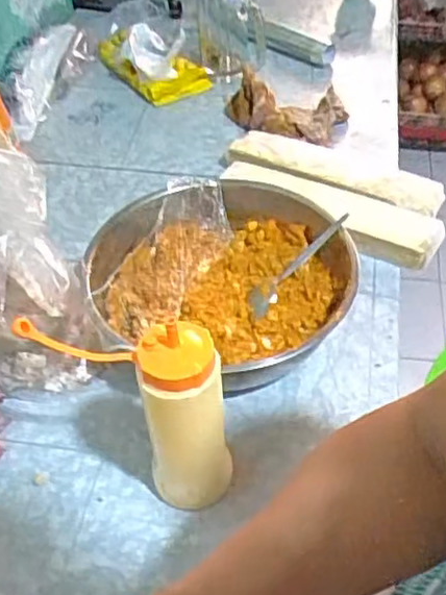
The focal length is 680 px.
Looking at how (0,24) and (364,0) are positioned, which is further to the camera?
(364,0)

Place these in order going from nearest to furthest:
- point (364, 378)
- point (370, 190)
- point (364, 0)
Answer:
point (364, 378)
point (370, 190)
point (364, 0)

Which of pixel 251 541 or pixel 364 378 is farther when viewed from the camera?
pixel 364 378

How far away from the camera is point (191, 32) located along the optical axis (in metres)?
1.36

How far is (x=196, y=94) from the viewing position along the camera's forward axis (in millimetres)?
1162

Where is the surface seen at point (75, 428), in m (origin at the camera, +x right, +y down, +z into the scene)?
(-0.153, 0.137, 0.705)

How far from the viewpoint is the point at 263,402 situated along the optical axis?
0.71 meters

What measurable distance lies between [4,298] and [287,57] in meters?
0.74

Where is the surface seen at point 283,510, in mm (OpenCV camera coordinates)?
(35, 124, 386)

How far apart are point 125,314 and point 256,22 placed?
697 mm

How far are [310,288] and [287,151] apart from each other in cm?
29.9

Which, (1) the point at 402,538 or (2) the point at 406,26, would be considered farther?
(2) the point at 406,26

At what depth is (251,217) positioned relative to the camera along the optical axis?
2.846ft

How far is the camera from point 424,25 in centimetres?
198.2

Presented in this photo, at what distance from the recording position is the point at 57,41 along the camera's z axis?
1.22 meters

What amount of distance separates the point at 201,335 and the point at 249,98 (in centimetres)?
64.2

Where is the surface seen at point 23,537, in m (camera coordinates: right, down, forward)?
(-0.185, 0.222, 0.622)

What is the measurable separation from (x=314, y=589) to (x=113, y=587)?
262 millimetres

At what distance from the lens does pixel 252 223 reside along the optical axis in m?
0.84

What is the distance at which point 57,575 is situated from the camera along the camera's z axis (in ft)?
1.94

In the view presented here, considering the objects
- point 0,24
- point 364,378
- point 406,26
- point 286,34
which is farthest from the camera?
point 406,26

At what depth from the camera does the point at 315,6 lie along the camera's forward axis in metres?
1.43

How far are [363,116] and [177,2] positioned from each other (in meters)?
0.53
